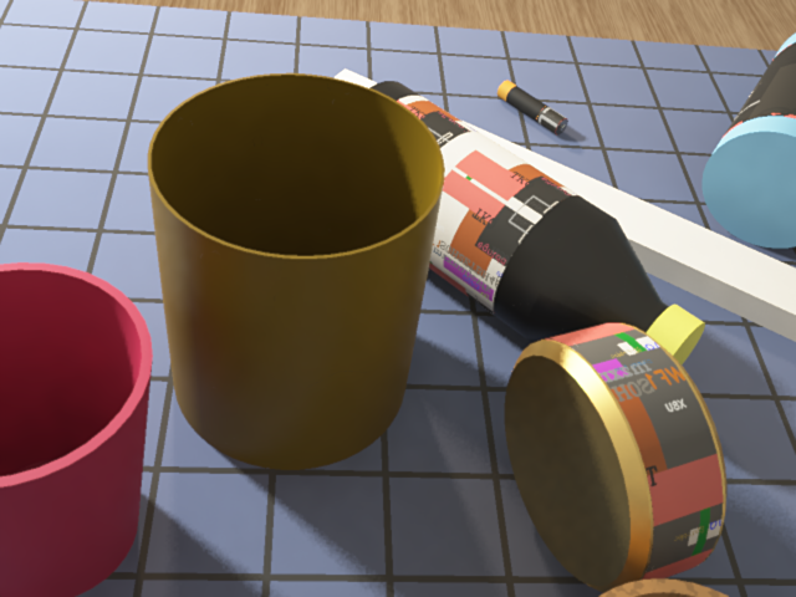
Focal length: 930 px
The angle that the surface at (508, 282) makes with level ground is 75 deg.
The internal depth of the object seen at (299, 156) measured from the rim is 10 centimeters.
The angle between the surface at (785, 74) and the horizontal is 38 deg.
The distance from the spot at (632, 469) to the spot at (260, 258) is 12 centimeters.
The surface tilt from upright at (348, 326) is 0 deg.
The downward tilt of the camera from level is 46 deg.
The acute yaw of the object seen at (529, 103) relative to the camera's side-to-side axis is 47 deg.
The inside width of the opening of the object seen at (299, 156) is 9 centimeters.
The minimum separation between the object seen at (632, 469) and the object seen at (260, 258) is 4 centimeters.
